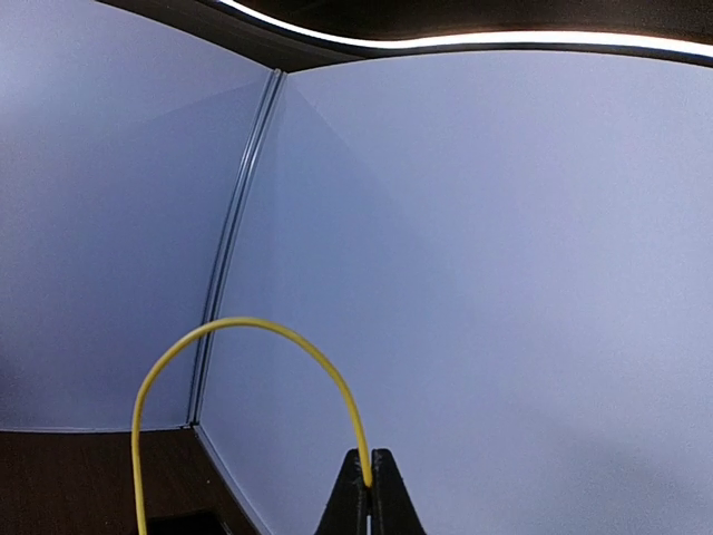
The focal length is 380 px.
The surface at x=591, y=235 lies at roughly 13 inches from the camera.
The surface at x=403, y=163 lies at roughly 20 inches from the camera.
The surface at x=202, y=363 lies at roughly 36 inches from the camera.
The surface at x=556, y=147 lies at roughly 14 inches from the camera.
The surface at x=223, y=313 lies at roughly 34 inches from the camera.
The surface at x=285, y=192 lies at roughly 29 inches from the camera.
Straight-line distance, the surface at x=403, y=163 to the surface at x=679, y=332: 16 inches.
